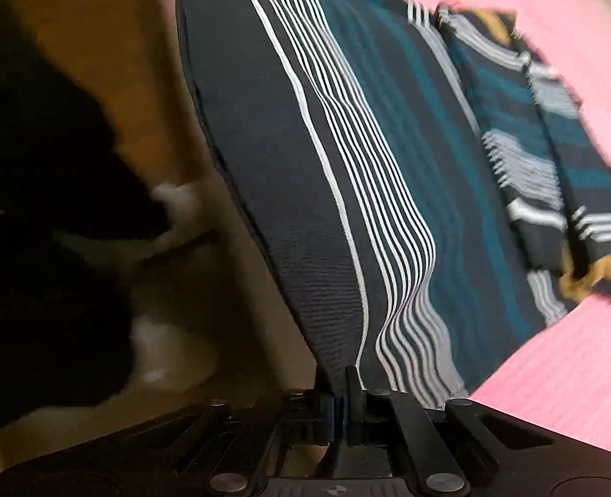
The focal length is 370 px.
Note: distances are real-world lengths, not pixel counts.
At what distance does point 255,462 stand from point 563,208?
414 millimetres

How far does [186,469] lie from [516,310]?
0.306m

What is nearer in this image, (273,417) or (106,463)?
(106,463)

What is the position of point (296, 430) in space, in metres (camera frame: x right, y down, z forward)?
(-0.003, 0.047, 0.088)

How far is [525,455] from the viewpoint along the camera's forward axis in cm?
5.3

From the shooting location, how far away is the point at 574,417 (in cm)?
26.1

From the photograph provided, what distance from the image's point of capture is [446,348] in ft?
0.823

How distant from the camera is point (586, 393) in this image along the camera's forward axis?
273mm

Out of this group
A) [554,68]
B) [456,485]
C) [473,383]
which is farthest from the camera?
[554,68]

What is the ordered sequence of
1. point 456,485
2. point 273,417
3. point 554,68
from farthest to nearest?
point 554,68 → point 273,417 → point 456,485

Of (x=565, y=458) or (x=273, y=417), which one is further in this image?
(x=273, y=417)

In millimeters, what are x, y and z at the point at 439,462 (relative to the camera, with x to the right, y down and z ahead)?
(25, 40, 57)

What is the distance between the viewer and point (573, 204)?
0.331 meters

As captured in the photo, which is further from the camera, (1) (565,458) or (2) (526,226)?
(2) (526,226)

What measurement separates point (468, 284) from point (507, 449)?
9.27 inches

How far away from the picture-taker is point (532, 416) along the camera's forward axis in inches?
9.96

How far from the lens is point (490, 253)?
289 millimetres

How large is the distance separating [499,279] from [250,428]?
0.277m

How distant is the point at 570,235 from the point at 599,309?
9.5 centimetres

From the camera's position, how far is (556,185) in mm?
342

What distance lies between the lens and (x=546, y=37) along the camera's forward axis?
0.525m

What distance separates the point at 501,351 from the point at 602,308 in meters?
0.184

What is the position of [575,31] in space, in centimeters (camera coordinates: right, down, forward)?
(65.8, -58.8, 62.3)
